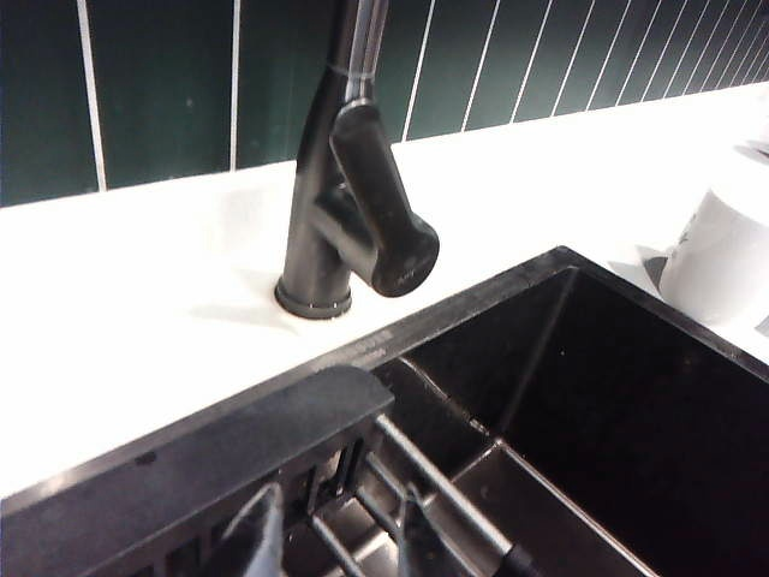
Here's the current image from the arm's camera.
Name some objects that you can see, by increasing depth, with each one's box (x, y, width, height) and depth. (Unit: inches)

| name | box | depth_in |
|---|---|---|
| black dish rack | [2, 367, 536, 210] | 8.4 |
| black faucet | [275, 0, 164, 319] | 10.5 |
| white mug | [660, 147, 109, 180] | 16.5 |
| black sink | [4, 248, 765, 329] | 18.2 |

